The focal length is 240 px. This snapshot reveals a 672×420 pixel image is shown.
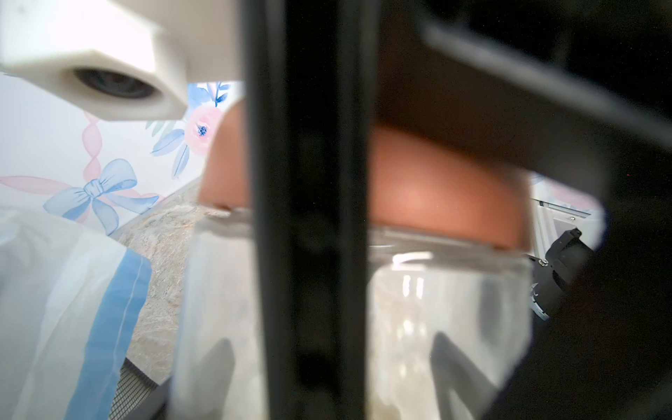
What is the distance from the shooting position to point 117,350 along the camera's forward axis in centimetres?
13.8

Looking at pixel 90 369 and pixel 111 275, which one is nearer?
pixel 90 369

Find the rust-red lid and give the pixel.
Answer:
(436, 196)

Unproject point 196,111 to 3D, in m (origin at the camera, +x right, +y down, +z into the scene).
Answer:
(-0.326, -0.232, 0.570)

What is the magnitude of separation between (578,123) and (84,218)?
0.633m

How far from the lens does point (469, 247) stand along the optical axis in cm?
4.6

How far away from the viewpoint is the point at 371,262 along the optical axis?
0.043 m

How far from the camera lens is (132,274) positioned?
0.508 feet

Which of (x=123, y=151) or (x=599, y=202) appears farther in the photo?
(x=123, y=151)

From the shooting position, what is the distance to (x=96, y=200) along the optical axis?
0.443 m

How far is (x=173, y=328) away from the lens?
13.42 inches

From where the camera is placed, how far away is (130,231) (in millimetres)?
464

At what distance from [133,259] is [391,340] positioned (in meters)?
0.185

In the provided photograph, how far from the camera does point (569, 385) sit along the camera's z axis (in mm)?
25

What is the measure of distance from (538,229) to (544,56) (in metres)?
0.643

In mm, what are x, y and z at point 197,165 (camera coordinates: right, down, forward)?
(-346, -118, 608)

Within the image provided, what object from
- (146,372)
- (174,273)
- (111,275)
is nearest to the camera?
(111,275)
